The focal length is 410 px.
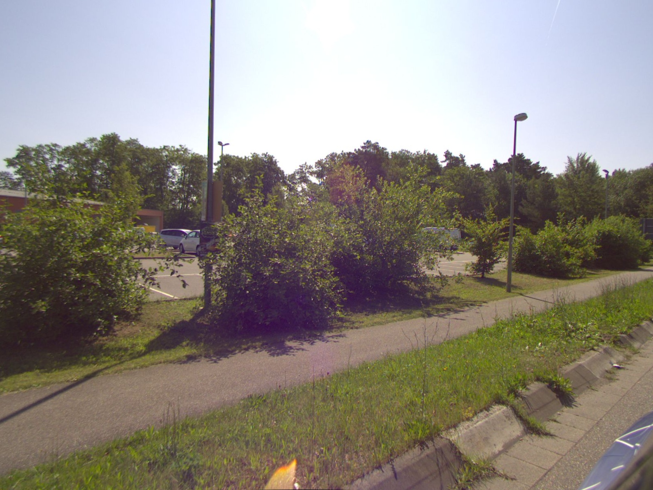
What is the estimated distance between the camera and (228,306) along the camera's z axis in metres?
8.48

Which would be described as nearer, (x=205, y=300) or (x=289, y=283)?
(x=289, y=283)

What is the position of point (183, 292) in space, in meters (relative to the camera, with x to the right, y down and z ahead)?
(-3.94, 1.27, 10.96)

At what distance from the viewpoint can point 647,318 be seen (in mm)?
8104

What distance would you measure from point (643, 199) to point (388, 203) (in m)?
66.1

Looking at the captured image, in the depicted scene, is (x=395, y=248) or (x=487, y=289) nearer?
(x=395, y=248)

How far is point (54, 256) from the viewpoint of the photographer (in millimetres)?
6048

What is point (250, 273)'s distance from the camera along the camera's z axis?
7.84 m

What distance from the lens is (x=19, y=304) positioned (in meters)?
5.93

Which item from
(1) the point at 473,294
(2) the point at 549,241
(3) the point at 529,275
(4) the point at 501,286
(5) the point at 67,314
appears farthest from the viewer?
(2) the point at 549,241

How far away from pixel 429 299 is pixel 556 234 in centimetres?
1503

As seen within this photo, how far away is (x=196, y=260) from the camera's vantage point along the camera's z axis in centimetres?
723

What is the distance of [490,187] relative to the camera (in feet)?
235

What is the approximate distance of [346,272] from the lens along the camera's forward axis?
1202 centimetres

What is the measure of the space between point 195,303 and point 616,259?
113 ft

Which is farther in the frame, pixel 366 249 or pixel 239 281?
pixel 366 249

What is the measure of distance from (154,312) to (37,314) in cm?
241

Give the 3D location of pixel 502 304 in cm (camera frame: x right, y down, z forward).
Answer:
(488, 157, 1162)

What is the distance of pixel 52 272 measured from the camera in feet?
20.4

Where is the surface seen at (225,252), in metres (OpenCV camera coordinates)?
(-2.19, 0.16, 8.68)

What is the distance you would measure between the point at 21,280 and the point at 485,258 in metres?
17.7

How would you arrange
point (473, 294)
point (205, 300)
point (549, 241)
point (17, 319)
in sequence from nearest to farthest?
point (17, 319), point (205, 300), point (473, 294), point (549, 241)

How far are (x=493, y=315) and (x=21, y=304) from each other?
9229mm
